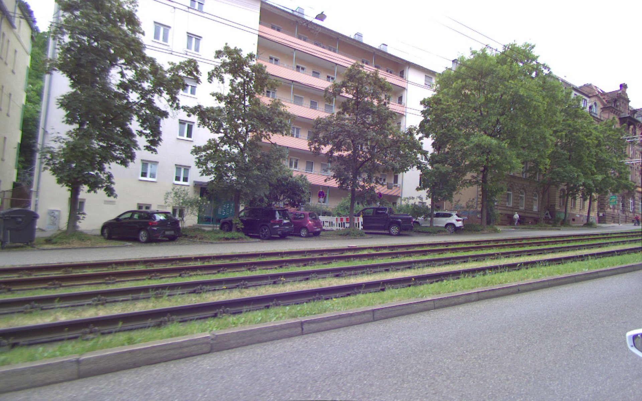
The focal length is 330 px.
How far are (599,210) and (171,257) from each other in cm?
6413

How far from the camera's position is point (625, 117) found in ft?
178

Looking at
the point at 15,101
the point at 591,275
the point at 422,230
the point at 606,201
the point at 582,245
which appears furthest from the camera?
the point at 606,201

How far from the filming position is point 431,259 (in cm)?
896

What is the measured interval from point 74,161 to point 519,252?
17.1 metres

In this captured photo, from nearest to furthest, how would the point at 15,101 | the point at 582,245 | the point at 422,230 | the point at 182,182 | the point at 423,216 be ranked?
the point at 582,245, the point at 182,182, the point at 422,230, the point at 423,216, the point at 15,101

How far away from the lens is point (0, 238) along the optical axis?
12.4 m

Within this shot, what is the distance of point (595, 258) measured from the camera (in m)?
9.89

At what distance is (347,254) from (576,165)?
3645 centimetres

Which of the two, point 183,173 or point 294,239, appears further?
point 183,173

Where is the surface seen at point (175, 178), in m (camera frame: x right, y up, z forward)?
(-9.40, 1.50, 20.95)

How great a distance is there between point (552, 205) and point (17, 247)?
5275cm

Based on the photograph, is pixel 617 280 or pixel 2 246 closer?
pixel 617 280

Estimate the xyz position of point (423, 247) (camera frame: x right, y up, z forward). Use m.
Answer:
(3.79, -1.62, 12.47)

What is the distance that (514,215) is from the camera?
38.1 meters

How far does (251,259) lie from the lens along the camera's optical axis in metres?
8.74

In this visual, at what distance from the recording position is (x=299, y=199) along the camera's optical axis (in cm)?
2563

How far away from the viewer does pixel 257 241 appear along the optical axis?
49.8ft

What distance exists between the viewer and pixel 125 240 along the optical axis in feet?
45.7

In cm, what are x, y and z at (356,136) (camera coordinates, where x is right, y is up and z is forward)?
(181, 354, 1812)

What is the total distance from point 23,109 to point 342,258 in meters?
39.1

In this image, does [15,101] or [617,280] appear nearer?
[617,280]

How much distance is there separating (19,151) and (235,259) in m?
38.4
